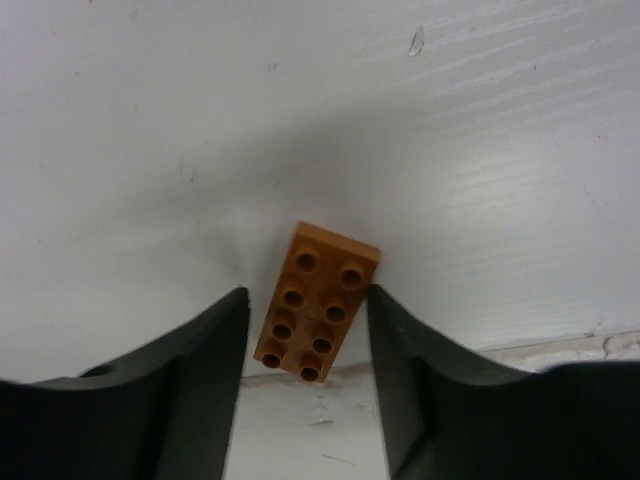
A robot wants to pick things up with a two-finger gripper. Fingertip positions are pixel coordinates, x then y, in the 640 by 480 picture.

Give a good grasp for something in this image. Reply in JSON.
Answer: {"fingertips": [[247, 282], [373, 327]]}

